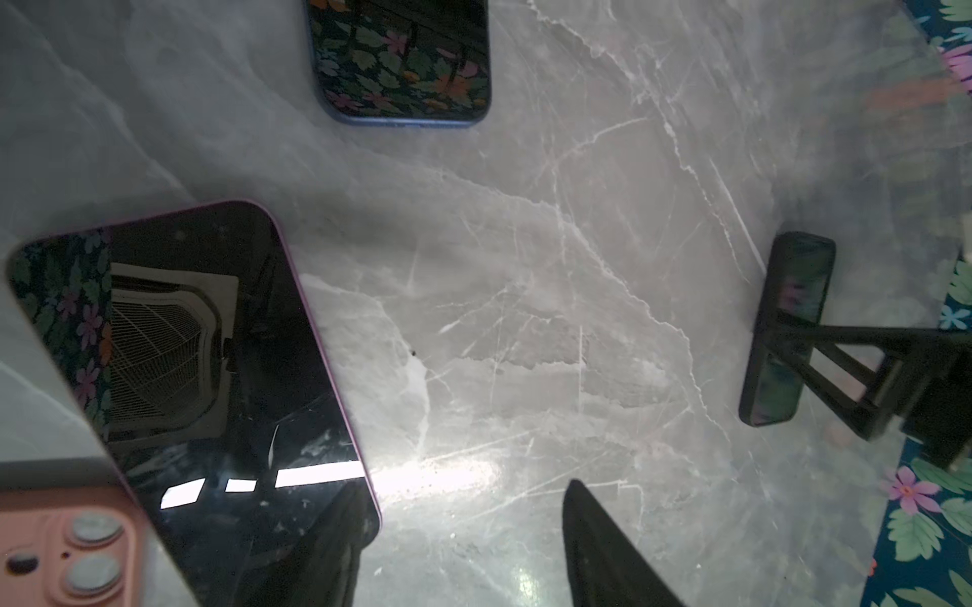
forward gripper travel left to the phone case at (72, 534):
0.4 inches
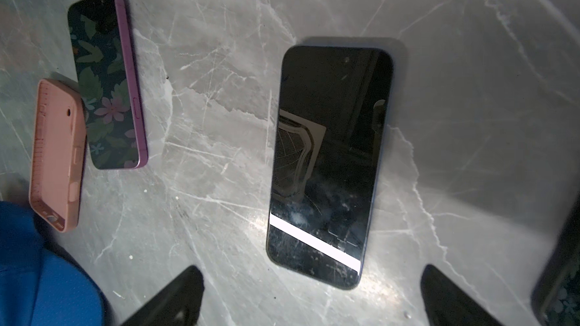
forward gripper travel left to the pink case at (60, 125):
6.3 inches
